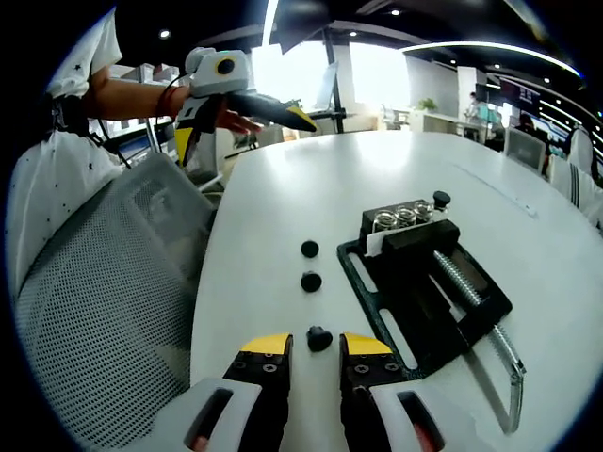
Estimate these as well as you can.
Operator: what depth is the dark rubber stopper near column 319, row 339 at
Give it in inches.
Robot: ~5.0 inches.
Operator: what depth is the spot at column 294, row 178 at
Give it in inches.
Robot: ~15.4 inches.
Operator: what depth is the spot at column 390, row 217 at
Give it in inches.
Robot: ~6.4 inches.
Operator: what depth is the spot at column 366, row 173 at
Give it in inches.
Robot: ~14.8 inches.
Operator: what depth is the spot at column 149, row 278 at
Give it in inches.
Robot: ~6.6 inches.
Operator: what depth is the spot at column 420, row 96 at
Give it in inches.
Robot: ~139.3 inches.
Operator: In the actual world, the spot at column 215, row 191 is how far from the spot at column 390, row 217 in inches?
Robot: ~54.5 inches.
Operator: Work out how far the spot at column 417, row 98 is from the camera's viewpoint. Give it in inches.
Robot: ~141.1 inches.
